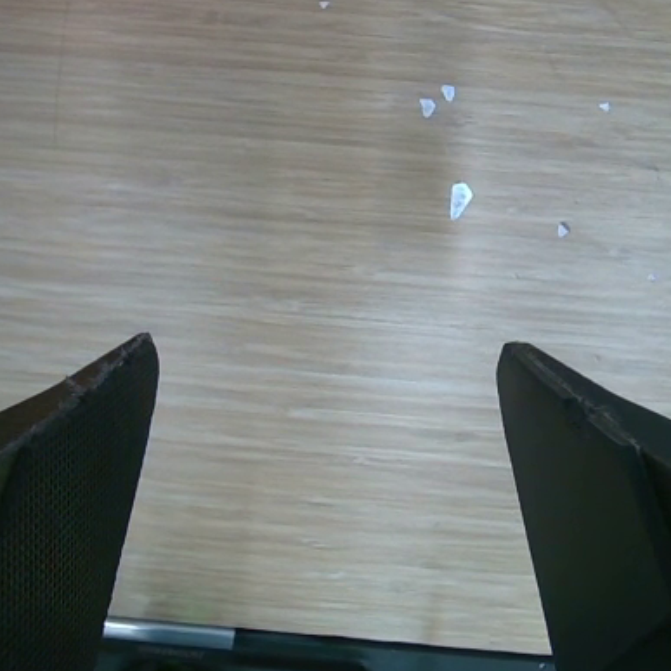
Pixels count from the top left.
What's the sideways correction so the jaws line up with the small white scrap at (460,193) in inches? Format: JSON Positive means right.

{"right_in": 2.1}

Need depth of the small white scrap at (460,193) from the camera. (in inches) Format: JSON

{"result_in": 11.5}

